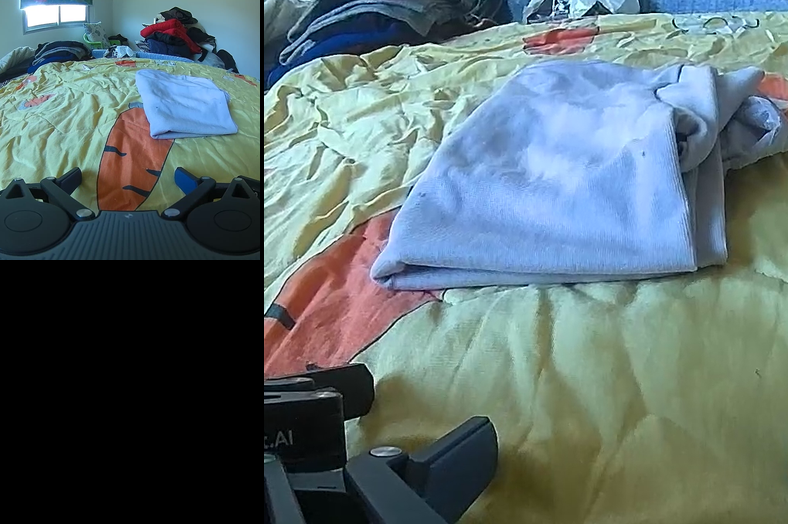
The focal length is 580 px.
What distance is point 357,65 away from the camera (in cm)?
67.2

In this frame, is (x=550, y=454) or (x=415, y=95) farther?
(x=415, y=95)

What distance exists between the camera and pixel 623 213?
22.2 centimetres

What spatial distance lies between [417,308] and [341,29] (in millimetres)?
649

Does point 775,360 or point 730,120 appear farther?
point 730,120

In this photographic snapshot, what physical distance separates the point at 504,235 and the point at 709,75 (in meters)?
0.136

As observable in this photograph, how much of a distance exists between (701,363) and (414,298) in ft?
0.404

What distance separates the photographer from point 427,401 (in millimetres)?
186

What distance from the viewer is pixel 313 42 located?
76.2cm

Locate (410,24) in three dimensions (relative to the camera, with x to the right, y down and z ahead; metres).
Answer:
(-0.168, -0.316, 0.723)

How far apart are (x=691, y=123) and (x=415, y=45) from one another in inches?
24.22

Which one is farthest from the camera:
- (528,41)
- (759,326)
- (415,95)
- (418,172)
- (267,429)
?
(528,41)

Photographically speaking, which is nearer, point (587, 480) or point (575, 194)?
point (587, 480)

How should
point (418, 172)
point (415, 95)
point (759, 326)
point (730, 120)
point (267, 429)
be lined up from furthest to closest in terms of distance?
point (415, 95) → point (418, 172) → point (730, 120) → point (759, 326) → point (267, 429)

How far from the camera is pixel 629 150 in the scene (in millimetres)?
229

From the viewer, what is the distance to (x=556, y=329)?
0.662 feet

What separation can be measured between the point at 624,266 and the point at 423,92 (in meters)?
0.346

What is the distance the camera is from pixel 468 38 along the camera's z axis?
75.8 cm

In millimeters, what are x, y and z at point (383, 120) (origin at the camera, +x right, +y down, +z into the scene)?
(-117, -111, 443)

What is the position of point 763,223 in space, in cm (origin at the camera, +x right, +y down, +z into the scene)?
(10.0, -1.7, 22.9)

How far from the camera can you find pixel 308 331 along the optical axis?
0.233 m

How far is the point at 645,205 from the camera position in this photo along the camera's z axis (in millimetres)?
219

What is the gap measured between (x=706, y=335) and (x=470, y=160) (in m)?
0.153
